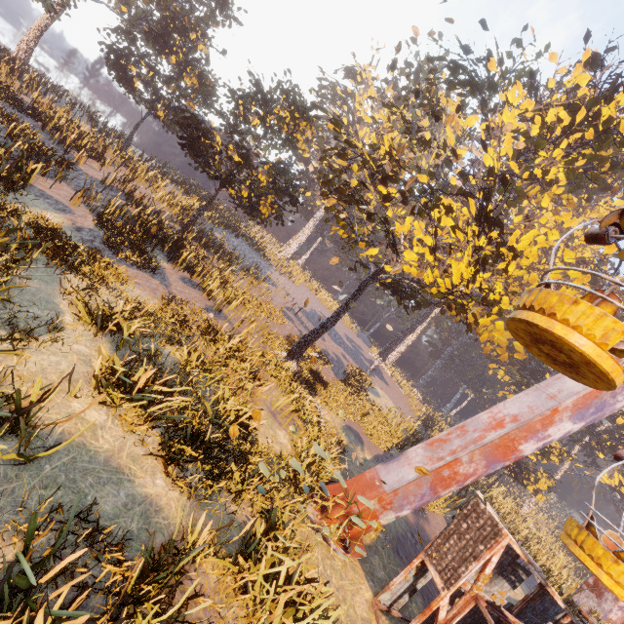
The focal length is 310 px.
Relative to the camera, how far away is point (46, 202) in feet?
40.9

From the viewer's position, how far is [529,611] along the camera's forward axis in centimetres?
1005

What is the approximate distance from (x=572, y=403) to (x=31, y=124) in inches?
1129

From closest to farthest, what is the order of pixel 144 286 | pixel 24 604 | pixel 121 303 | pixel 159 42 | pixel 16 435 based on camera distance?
pixel 24 604
pixel 16 435
pixel 121 303
pixel 144 286
pixel 159 42

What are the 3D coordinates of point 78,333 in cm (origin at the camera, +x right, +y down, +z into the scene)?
(-594, 56, 793)

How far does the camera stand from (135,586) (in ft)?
14.4

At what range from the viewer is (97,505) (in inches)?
202

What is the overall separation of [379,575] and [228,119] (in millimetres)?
23044

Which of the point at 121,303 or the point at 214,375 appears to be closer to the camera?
the point at 121,303

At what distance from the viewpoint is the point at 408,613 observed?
9156 millimetres

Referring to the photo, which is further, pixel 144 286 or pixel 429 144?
pixel 429 144

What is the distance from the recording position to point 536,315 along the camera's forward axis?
445 centimetres

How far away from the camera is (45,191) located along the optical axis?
13086mm

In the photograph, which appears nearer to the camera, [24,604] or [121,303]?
[24,604]

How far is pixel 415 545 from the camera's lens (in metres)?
12.6

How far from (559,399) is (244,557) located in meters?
9.72

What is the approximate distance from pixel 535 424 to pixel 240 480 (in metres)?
8.71

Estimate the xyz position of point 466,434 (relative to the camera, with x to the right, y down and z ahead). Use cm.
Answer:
(495, 392, 998)

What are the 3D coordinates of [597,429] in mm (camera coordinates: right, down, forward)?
(32021, 13191, 35031)

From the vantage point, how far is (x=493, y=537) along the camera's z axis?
23.9ft

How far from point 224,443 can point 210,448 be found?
465 millimetres

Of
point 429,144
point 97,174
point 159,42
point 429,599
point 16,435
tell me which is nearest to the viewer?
point 16,435

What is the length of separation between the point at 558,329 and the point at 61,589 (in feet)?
21.9
